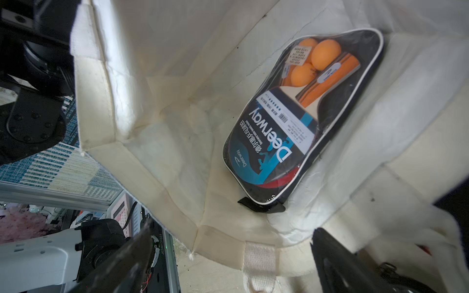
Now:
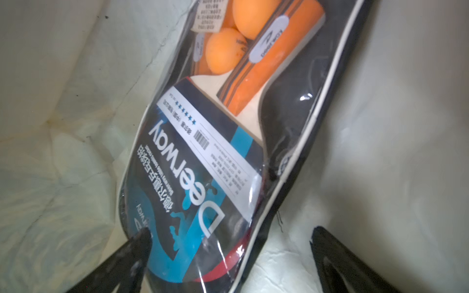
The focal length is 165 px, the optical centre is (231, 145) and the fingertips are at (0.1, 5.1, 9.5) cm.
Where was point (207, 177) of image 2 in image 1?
[284, 135]
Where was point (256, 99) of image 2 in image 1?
[317, 100]
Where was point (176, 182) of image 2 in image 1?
[265, 138]
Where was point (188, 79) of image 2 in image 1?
[278, 87]
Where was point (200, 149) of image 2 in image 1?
[281, 122]
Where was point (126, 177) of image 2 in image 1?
[230, 136]
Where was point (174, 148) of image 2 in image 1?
[265, 122]
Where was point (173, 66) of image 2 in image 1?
[269, 79]
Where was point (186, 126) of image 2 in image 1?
[275, 111]
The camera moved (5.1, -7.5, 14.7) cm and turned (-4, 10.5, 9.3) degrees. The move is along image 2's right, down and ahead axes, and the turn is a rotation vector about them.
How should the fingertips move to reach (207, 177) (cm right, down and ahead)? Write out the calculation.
Match in image 1: (284, 135)
Lens distortion: small, but non-square pixels can throw off triangulation
Depth ≈ 12.7 cm
Right of the camera ≈ -1.9 cm
Down from the camera ≈ 2.3 cm
From the fingertips = (right, down, depth) - fingertips = (-1.9, 2.3, 12.7) - (0.1, 5.1, 9.5) = (-2.0, -2.8, 3.2) cm
Between the fingers? no
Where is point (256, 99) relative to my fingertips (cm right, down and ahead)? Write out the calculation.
Match in image 1: (317, 100)
Lens distortion: small, but non-square pixels can throw off triangulation
Depth ≈ 10.9 cm
Right of the camera ≈ 1.7 cm
Down from the camera ≈ -2.8 cm
From the fingertips = (right, down, depth) - fingertips = (1.7, -2.8, 10.9) - (0.1, 5.1, 9.5) = (1.6, -7.9, 1.4) cm
Between the fingers? no
